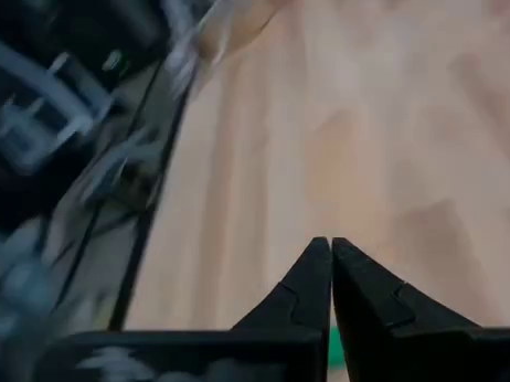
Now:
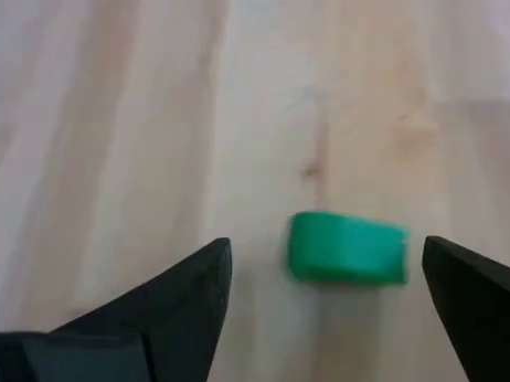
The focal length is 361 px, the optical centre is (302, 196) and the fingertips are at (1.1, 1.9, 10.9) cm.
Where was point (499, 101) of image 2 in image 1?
[424, 206]
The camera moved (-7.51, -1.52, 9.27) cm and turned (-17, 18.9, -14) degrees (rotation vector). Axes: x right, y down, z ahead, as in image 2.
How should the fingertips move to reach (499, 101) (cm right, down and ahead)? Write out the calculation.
In image 1: (424, 206)
Lens distortion: small
Without the rotation = (424, 206) rotated by (17, -18.9, 14) degrees = (310, 114)
Disparity in x = 310 − 499 = -189 px
Pixels from centre = 310 − 302 = 8 px
Depth = (focal length × move right − pixels from centre × move ahead) / disparity = (361 × (-7.51) − 8 × 9.27) / (-189) = (-2711.11 − 74.16) / (-189) = -2785.27 / (-189) = 14.7 cm
Right of the camera = (x − centre x) × depth / focal length = (499 − 302) × 14.7 / 361 = 8.0 cm
Down from the camera = (y − centre y) × depth / focal length = (101 − 196) × 14.7 / 361 = -3.9 cm
From the fingertips = (right, down, depth) − fingertips = (8.0, -3.9, 14.7) − (1.1, 1.9, 10.9) = (6.9, -5.8, 3.8) cm
Would the fingertips close on that exact spot? no
